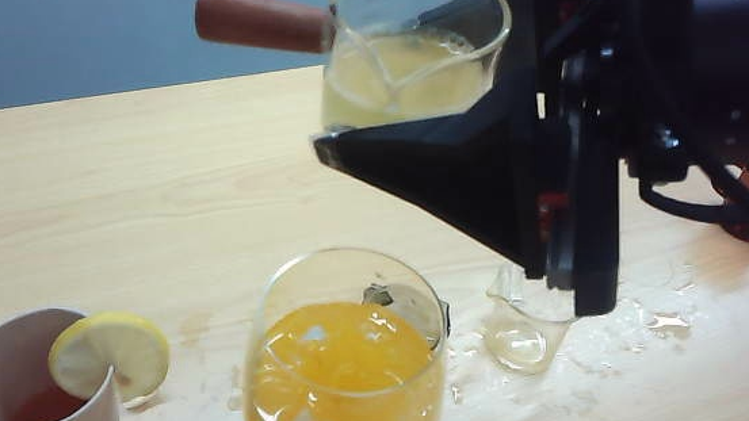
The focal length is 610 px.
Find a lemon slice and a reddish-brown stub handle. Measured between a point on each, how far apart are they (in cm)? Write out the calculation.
Lemon slice: pixel (118, 339), depth ≈ 31.1 cm
Reddish-brown stub handle: pixel (232, 16), depth ≈ 21.2 cm
Offset in the image plane ≈ 14.9 cm
Depth offset = 31.1 - 21.2 = 9.9 cm
Straight-line distance = sqrt(offset in the image plane^2 + depth offset^2) = sqrt(14.9^2 + 9.9^2) = 17.9 cm
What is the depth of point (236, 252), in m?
0.504
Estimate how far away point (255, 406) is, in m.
0.224
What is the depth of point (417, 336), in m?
0.245
